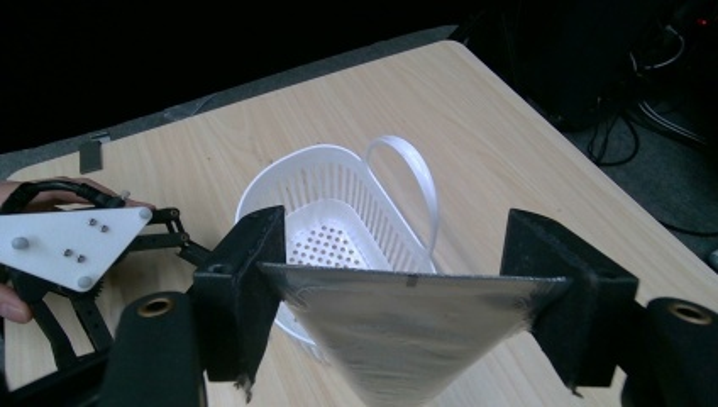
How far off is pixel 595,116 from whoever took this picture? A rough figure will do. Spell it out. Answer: One hundred thirty-seven centimetres
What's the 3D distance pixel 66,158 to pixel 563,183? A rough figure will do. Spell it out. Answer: Fifty-six centimetres
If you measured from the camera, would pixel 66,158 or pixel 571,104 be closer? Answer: Pixel 66,158
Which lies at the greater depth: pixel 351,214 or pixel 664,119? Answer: Pixel 664,119
